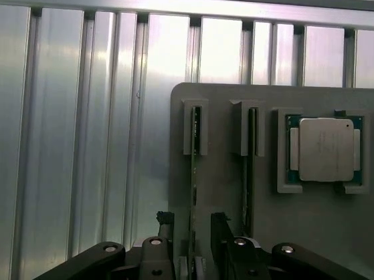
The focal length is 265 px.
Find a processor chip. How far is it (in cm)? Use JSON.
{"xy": [326, 150], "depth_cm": 17.5}
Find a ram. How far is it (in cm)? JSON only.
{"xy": [194, 160], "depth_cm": 18.1}
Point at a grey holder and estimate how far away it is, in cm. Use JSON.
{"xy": [224, 176], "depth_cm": 18.6}
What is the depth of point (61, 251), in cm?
18.9
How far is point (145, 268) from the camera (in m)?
0.082
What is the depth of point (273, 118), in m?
0.186
